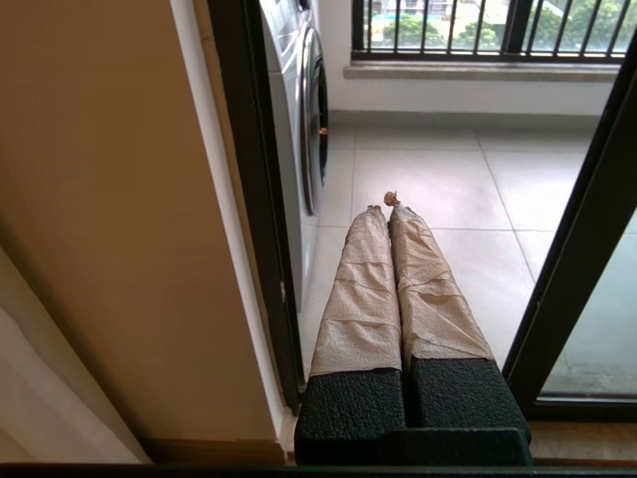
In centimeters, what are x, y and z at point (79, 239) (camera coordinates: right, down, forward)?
(-31.6, 0.2, 59.5)

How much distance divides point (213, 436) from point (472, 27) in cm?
221.9

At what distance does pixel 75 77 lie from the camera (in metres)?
0.445

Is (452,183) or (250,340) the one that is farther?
(452,183)

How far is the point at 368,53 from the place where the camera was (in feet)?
7.562

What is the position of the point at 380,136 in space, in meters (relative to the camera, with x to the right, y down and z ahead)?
(0.327, -0.533, 2.239)

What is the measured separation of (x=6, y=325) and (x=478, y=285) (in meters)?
1.223

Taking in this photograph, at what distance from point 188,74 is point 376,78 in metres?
1.988

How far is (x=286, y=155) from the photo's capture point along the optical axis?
924mm

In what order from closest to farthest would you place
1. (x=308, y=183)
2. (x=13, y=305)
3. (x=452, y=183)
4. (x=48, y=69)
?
(x=48, y=69) → (x=13, y=305) → (x=308, y=183) → (x=452, y=183)

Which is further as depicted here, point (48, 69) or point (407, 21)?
point (407, 21)

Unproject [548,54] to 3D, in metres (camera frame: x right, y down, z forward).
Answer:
(1.198, -0.960, 2.165)

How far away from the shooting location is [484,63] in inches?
85.85

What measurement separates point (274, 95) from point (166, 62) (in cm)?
41.5

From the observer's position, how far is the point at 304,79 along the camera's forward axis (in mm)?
1022

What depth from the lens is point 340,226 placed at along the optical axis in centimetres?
171.1

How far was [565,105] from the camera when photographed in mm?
2169

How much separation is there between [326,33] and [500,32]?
35.71 inches

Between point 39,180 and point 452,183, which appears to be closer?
point 39,180

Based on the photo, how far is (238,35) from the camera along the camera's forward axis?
0.481 metres

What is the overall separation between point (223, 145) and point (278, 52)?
36.4cm

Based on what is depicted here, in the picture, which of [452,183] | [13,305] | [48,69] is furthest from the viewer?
[452,183]

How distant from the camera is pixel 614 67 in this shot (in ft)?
6.750
